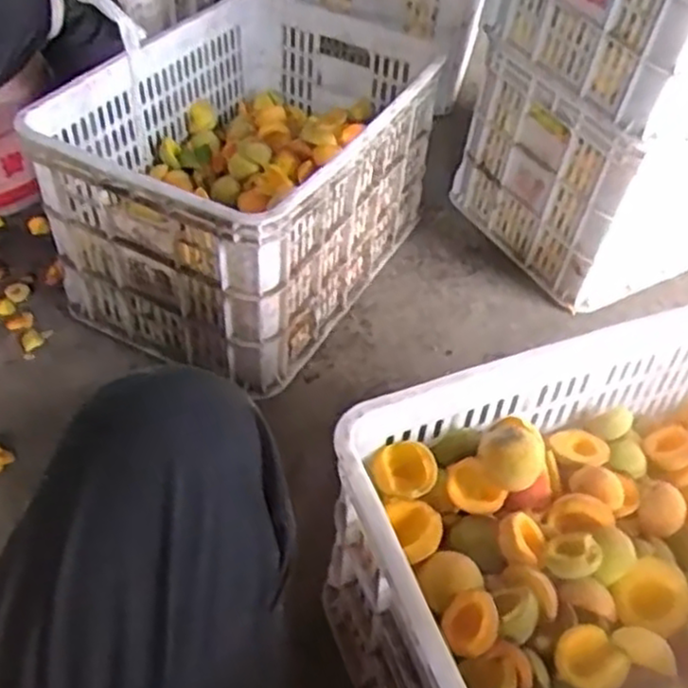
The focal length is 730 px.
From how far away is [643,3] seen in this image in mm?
827

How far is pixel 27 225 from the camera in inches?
44.53

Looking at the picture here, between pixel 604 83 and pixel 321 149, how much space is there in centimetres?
37.0

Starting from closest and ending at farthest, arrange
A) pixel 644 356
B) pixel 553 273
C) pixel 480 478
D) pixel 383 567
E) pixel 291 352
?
pixel 383 567, pixel 480 478, pixel 644 356, pixel 291 352, pixel 553 273

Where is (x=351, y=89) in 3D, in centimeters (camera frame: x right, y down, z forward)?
(1.2, -40.1, 115.9)

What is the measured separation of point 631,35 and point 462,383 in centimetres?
51.8

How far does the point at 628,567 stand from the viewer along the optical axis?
581 millimetres

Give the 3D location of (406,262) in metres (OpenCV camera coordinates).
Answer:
(0.098, -0.128, 1.148)

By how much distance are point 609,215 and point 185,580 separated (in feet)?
2.574

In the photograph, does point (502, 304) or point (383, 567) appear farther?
point (502, 304)

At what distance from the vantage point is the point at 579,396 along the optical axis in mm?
695

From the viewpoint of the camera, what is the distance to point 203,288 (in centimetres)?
85.0

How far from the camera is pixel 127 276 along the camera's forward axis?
911mm

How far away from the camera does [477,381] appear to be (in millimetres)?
628

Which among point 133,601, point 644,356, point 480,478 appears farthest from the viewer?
point 644,356

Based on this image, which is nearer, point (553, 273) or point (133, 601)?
point (133, 601)

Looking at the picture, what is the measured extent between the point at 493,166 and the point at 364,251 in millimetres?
261

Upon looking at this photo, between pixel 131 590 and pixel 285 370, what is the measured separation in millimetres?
552

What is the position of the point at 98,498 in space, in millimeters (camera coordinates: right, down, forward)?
(-128, 81, 385)

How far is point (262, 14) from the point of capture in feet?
3.704

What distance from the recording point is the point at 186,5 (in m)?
1.441

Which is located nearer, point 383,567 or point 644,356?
point 383,567

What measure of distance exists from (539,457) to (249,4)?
836mm
